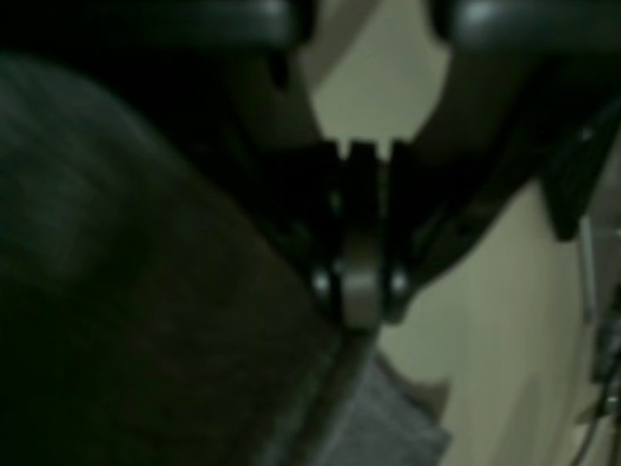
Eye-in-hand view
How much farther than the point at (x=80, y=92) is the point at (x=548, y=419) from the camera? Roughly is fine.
361mm

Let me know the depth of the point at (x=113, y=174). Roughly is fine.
155mm

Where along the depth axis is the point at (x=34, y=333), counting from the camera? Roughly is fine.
144mm

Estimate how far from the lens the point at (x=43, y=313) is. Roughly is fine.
146mm

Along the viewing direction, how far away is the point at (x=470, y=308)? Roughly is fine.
344mm

